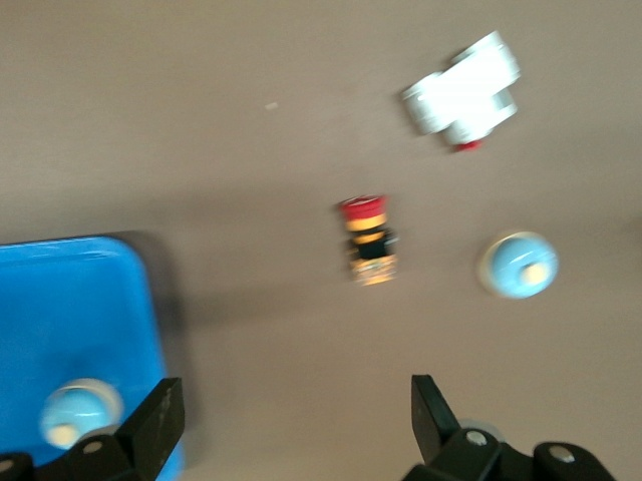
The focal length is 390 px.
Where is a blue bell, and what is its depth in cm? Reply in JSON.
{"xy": [520, 267], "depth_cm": 35.4}
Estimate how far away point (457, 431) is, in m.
0.112
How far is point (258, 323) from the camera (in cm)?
38.4
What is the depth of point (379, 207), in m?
0.339
